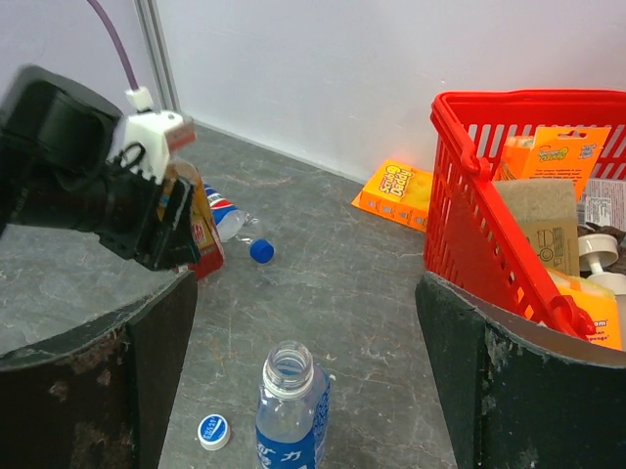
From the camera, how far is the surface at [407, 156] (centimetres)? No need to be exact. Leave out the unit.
66

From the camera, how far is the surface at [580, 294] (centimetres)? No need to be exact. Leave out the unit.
28

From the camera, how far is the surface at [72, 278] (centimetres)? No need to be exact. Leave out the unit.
53

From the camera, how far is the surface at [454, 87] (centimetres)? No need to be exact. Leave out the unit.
56

